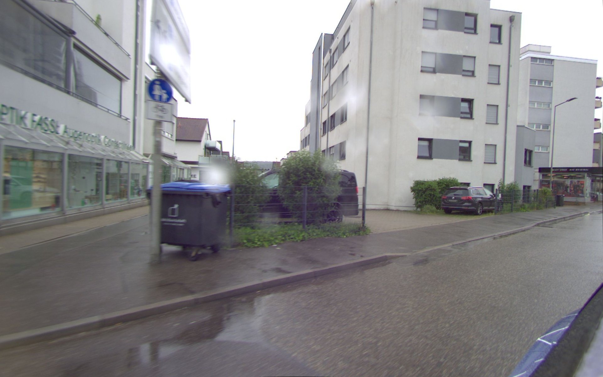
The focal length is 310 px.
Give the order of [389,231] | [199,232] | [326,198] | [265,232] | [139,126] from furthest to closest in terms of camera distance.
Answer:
[139,126], [389,231], [326,198], [265,232], [199,232]

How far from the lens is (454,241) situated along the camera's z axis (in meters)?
8.43

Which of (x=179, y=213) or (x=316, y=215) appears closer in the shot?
(x=179, y=213)

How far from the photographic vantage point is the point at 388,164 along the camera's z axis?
71.9ft

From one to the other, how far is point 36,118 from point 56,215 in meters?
2.74

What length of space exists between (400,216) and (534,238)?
21.4ft

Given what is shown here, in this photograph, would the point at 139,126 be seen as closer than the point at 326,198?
No

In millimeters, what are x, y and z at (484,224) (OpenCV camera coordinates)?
(7228, 1453, 12041)

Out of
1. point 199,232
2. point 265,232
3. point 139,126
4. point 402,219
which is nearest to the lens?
point 199,232

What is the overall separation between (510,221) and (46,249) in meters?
15.8

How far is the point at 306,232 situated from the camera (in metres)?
7.69

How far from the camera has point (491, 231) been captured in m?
10.5

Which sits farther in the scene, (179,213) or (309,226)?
(309,226)

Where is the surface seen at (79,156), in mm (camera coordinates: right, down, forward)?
(-7945, -1009, 11381)

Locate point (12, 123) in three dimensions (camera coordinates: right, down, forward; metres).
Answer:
(-7.29, -1.51, 7.97)

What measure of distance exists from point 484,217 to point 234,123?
17.7m

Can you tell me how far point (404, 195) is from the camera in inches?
829

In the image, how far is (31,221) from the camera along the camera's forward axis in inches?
327

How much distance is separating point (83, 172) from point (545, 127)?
5038cm

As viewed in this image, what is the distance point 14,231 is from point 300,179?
7.21 metres

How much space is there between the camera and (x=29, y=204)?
8646 mm

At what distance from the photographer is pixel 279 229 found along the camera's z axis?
24.5ft

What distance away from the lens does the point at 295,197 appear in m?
8.88
